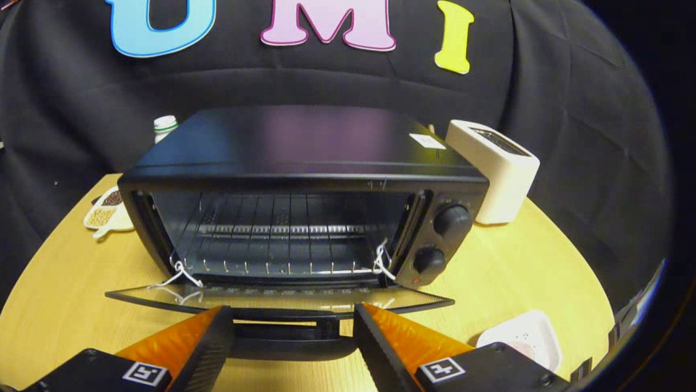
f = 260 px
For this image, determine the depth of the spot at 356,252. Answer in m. Approximately 0.319m.
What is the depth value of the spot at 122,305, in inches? Approximately 8.8in.
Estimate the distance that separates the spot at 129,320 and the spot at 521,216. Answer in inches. Approximately 28.9in.
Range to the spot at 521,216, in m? Approximately 0.492m.
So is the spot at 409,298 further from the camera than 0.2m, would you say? Yes.
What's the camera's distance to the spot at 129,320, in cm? Approximately 20.9cm.
